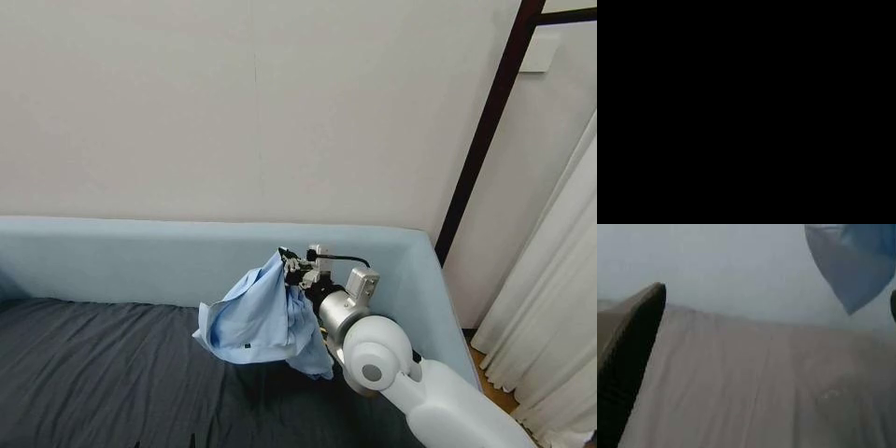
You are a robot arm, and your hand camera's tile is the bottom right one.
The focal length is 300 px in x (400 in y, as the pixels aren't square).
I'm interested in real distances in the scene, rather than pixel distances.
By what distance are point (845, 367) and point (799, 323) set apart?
0.255 m

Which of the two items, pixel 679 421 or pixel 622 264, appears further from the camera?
pixel 622 264

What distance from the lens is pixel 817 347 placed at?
26.84 inches

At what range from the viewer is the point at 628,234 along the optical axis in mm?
893

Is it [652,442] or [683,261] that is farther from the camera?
[683,261]

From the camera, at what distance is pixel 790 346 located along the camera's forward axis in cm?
68.1

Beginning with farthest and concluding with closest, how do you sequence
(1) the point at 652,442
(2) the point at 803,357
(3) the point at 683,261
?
(3) the point at 683,261 → (2) the point at 803,357 → (1) the point at 652,442

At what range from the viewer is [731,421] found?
1.676ft

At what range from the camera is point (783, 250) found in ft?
2.613

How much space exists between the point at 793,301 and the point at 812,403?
339mm

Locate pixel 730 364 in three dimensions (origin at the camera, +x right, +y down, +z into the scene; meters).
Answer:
(-0.034, 0.044, 0.629)

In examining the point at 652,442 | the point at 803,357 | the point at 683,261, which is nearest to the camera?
the point at 652,442

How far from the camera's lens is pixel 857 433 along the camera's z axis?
0.486 m

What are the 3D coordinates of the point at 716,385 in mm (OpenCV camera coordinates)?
(-57, 69, 579)

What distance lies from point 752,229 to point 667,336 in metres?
0.309

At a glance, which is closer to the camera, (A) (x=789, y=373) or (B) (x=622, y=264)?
(A) (x=789, y=373)

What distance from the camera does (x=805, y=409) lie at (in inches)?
20.80

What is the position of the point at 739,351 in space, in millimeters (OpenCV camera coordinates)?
(-16, 25, 670)

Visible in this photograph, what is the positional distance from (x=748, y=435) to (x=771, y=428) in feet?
0.128

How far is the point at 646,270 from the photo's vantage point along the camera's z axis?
0.918m

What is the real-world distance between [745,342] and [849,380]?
0.241 m

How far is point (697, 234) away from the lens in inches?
33.01

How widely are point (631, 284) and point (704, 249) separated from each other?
0.273m
